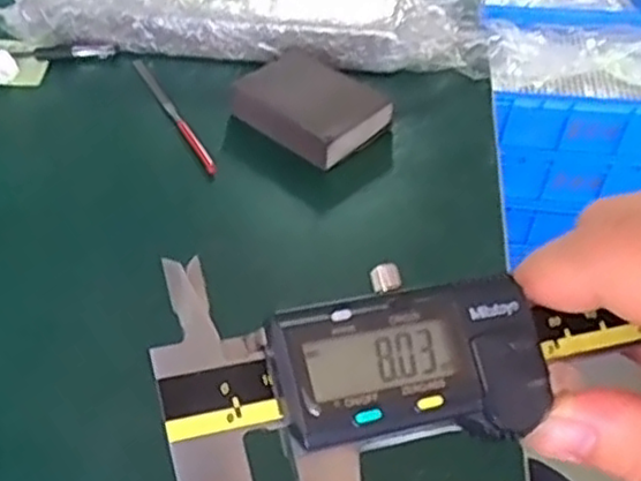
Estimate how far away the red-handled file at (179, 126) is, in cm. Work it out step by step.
Edge pixels: (136, 59), (215, 175)
Real span ~ 10.3 cm
Apparent span = sqrt((215 - 136)**2 + (175 - 59)**2) = 140 px
Focal length ~ 780 px
Distance = focal length * real span / apparent span = 780 * 10.3 / 140 = 57.4 cm
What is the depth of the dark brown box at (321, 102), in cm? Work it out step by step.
Edge pixels: (250, 71), (367, 144)
Real span ~ 9.7 cm
Apparent span = sqrt((367 - 250)**2 + (144 - 71)**2) = 138 px
Distance = focal length * real span / apparent span = 780 * 9.7 / 138 = 54.8 cm
